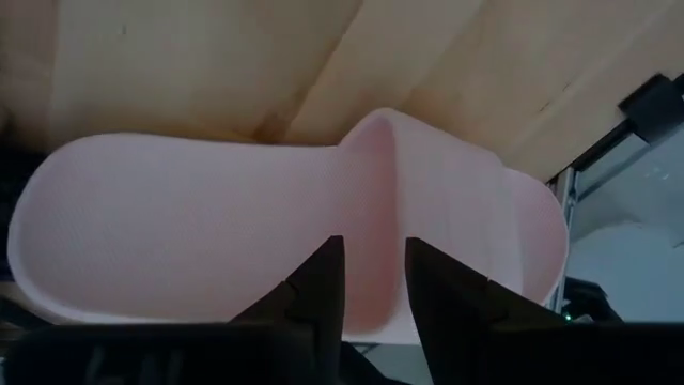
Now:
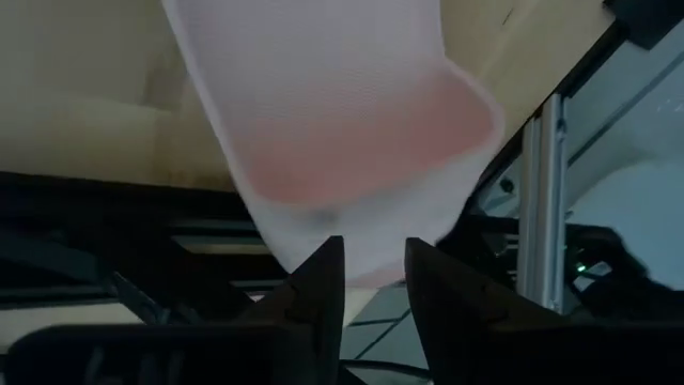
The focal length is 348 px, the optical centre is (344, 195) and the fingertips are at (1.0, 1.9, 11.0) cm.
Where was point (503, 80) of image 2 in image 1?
[526, 154]
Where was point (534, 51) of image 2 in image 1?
[558, 133]
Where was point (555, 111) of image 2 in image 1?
[568, 182]
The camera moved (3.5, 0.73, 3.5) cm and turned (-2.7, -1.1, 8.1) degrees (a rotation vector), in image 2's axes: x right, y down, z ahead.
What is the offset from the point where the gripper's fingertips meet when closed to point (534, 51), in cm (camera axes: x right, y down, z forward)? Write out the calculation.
In image 1: (558, 133)
Lens distortion: small
With the camera's turn undone = (558, 133) rotated by (2.7, 1.1, -8.1) degrees = (558, 84)
Shift in y = 84 - 51 = 33 px
Pixels from centre = 84 - 195 = -111 px
Depth = (focal length * move down - pixels from centre * move ahead) / shift = (348 * 0.73 - (-111) * 3.5) / 33 = (254.04 - (-388.5)) / 33 = 642.54 / 33 = 19.5 cm
Right of the camera: about 10.8 cm
Down from the camera: about -8.2 cm
Offset = (right, down, depth) - fingertips = (10.8, -8.2, 19.5) - (1.0, 1.9, 11.0) = (9.8, -10.1, 8.5) cm
Would the fingertips close on that exact spot? no
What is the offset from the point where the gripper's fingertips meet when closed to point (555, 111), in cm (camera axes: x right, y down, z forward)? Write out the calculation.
In image 1: (568, 182)
Lens distortion: small
With the camera's turn undone = (568, 182) rotated by (2.7, 1.1, -8.1) degrees = (573, 133)
Shift in y = 133 - 111 = 22 px
Pixels from centre = 133 - 195 = -62 px
Depth = (focal length * move down - pixels from centre * move ahead) / shift = (348 * 0.73 - (-62) * 3.5) / 22 = (254.04 - (-217)) / 22 = 471.04 / 22 = 21.4 cm
Right of the camera: about 13.2 cm
Down from the camera: about -5.2 cm
Offset = (right, down, depth) - fingertips = (13.2, -5.2, 21.4) - (1.0, 1.9, 11.0) = (12.2, -7.1, 10.4) cm
Would the fingertips close on that exact spot? no
